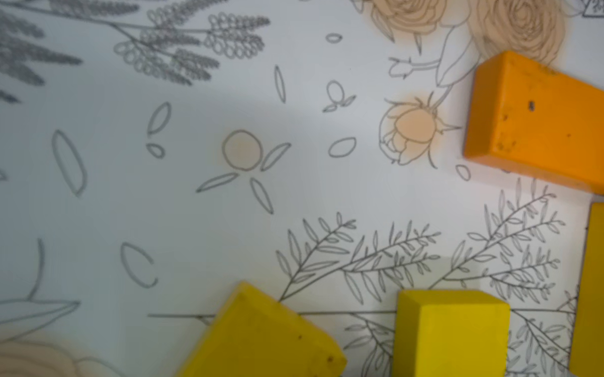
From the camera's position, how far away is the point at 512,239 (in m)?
0.101

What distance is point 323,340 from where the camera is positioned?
3.14 inches

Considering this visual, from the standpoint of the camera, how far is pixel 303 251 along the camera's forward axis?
91 mm

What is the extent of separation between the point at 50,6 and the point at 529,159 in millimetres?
119

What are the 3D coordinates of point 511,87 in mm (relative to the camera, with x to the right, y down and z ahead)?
(58, -27, 86)

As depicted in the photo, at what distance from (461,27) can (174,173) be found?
9.0 centimetres

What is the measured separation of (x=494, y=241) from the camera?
0.100 metres

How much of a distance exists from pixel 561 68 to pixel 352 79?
7.8 cm

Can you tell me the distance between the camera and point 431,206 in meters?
0.097

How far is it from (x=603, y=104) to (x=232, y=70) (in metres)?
0.111

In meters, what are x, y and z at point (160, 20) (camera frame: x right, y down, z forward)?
(-0.031, -0.036, 0.088)

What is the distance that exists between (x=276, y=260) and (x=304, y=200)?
0.053 ft

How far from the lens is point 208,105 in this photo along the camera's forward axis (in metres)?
0.089

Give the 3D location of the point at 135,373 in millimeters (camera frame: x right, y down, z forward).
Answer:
(-37, 40, 85)

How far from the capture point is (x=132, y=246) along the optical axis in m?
0.086

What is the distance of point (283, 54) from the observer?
0.092 meters

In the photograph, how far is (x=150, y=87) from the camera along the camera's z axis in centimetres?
8.7

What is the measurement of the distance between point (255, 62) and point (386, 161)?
4.2 cm
